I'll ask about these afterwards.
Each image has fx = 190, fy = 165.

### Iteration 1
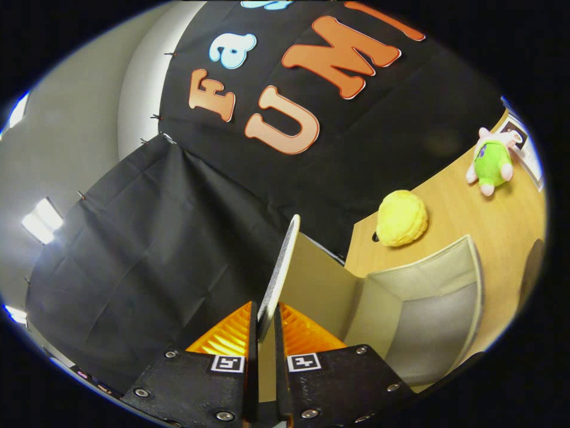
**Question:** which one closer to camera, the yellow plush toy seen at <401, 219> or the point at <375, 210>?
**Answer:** The yellow plush toy seen at <401, 219>.


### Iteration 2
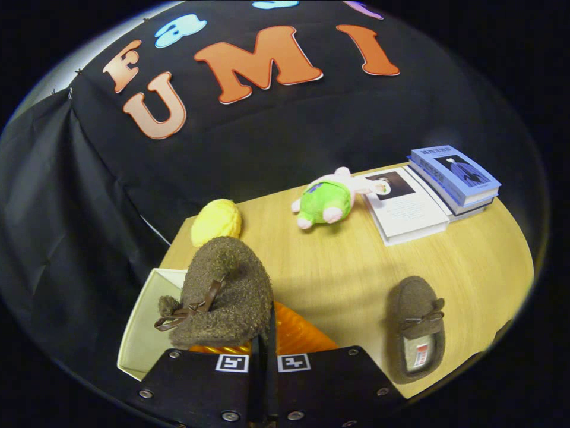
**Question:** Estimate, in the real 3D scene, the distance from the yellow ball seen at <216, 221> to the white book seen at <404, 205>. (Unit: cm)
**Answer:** 47cm.

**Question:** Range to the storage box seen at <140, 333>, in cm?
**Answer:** 18cm.

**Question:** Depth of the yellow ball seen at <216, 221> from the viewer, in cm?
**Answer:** 49cm.

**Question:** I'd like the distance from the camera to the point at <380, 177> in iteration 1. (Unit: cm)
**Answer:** 69cm.


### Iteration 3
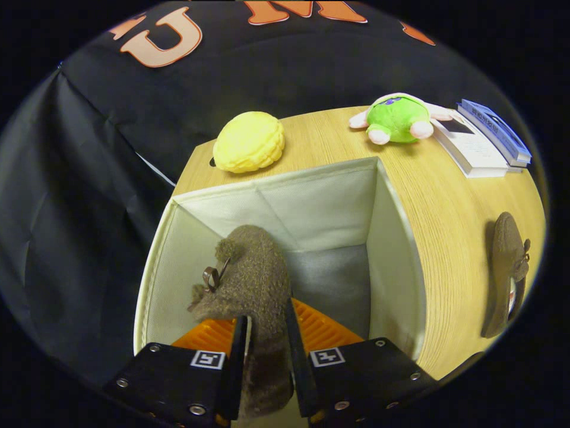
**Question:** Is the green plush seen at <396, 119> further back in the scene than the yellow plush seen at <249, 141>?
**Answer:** No.

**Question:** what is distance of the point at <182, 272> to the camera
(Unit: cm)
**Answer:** 16cm.

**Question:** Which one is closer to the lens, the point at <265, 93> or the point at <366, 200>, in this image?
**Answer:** The point at <366, 200>.


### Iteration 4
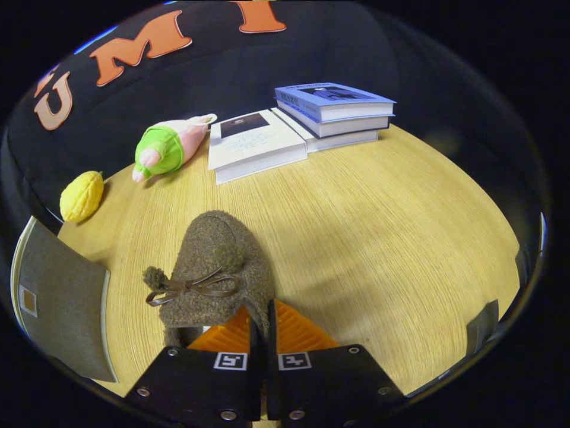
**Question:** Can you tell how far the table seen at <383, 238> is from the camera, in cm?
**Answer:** 20cm.

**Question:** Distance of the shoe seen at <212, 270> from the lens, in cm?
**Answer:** 12cm.

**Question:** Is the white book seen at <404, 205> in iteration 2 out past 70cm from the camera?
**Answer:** No.

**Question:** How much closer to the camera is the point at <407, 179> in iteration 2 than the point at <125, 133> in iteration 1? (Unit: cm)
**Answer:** 86cm.

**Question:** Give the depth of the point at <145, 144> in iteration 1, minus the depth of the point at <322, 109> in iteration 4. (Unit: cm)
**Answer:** 69cm.

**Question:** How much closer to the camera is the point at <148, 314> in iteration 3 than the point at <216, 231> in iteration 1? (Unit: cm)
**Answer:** 73cm.

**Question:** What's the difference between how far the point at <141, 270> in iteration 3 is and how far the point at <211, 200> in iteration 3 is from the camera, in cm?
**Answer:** 44cm.

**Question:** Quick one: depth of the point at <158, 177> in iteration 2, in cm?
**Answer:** 73cm.

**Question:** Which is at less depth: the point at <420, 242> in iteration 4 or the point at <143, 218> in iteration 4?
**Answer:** The point at <420, 242> in iteration 4.

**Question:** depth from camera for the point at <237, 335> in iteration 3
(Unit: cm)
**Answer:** 8cm.

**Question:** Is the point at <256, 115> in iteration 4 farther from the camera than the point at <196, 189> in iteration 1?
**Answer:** No.

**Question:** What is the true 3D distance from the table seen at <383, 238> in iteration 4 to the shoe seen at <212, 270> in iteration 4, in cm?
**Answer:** 18cm.

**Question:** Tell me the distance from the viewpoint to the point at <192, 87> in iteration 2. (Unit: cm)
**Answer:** 48cm.

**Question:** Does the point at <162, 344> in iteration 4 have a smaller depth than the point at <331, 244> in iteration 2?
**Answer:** Yes.

